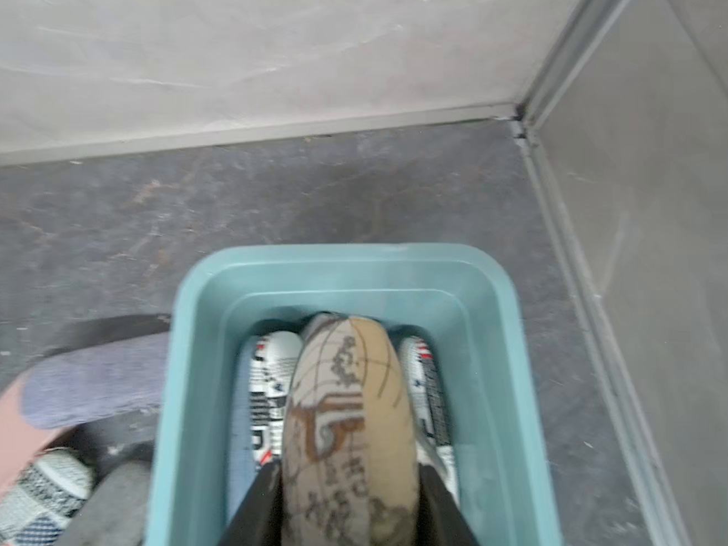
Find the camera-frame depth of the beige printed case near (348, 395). 7.6 cm
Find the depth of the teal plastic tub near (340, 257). 25.6 cm
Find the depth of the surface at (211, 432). 25.5 cm
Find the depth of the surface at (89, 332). 39.6 cm
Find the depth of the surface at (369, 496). 7.0 cm
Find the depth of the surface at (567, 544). 36.7 cm
